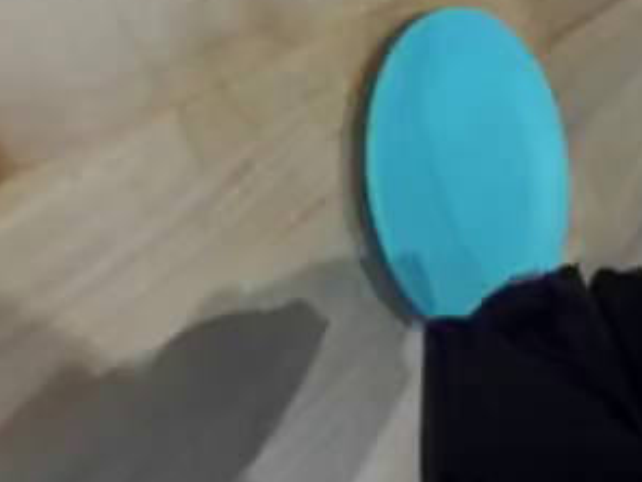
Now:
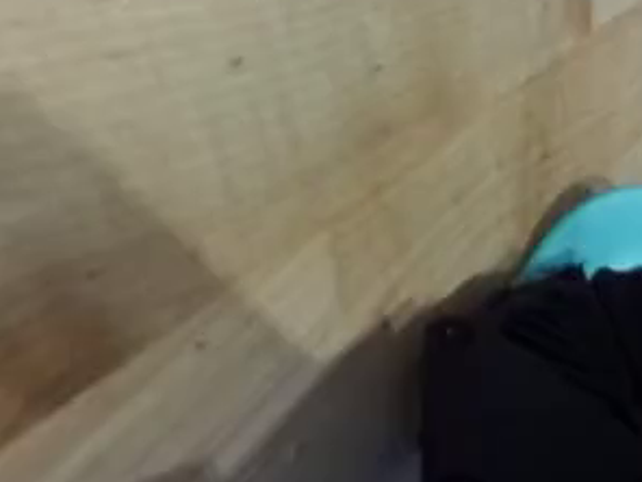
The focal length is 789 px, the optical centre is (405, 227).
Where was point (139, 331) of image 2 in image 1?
[22, 158]
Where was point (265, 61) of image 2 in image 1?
out of view
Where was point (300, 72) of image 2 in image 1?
out of view
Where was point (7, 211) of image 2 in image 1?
out of view
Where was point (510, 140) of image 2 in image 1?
[359, 58]
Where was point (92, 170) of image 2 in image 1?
out of view
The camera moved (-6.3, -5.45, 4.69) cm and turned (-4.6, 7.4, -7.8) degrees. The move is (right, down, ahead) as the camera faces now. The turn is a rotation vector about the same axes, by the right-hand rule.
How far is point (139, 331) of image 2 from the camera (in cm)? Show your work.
Match in image 1: (22, 158)
Lens distortion: small
With the camera's turn undone = (22, 158) rotated by (4.6, -7.4, 7.8) degrees = (-100, 22)
Disparity in y = 22 - 331 = -309 px
Pixels from centre = 22 - 227 = -205 px
Depth = (focal length · move down - pixels from centre · move ahead) / disparity = (789 · (-5.45) - (-205) · 4.69) / (-309) = (-4300.05 - (-961.45)) / (-309) = -3338.6 / (-309) = 10.8 cm
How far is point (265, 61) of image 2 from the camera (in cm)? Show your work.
Match in image 1: out of view, so can't triangulate
Depth ≈ 12.2 cm
